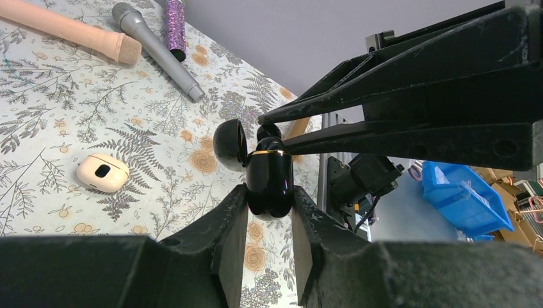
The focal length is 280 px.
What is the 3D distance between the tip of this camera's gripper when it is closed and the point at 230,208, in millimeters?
45

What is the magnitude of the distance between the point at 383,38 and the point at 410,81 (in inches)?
2.47

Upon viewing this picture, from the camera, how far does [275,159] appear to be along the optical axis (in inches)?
4.82

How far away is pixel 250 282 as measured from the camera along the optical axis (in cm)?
38.0

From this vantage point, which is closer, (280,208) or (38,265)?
(38,265)

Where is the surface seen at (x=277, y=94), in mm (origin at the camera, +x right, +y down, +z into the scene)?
(12, -163, 714)

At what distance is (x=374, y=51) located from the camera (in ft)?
0.536

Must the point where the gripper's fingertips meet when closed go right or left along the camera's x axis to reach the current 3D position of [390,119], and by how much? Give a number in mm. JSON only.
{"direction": "right", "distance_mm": 75}

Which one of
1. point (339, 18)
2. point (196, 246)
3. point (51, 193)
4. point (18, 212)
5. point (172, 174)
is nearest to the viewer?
point (196, 246)

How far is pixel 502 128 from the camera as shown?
112mm

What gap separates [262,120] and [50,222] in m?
0.289

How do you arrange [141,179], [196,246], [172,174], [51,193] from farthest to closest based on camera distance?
1. [172,174]
2. [141,179]
3. [51,193]
4. [196,246]

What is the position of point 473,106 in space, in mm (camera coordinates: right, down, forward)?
(93, -23, 127)

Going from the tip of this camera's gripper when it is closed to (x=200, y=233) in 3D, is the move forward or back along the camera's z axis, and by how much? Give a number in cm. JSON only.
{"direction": "back", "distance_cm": 6.8}

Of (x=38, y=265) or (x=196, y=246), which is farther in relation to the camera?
(x=196, y=246)

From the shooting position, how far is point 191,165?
1.442 ft

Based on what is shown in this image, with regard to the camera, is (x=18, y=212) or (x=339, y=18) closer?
(x=18, y=212)

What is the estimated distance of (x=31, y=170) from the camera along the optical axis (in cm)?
31.4

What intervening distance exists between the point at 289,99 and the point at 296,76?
0.088 metres

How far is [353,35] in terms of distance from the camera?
680 mm

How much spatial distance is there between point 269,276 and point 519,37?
1.263 feet

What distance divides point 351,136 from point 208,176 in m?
0.336

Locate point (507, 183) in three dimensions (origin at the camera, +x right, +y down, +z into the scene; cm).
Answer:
(235.2, 26.9, 272.8)

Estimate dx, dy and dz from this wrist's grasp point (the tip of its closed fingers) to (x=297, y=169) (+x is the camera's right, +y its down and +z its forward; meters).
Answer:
(0.054, 0.007, 0.431)

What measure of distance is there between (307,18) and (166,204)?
546mm

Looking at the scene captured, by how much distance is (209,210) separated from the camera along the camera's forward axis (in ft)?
1.352

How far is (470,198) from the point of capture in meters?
0.749
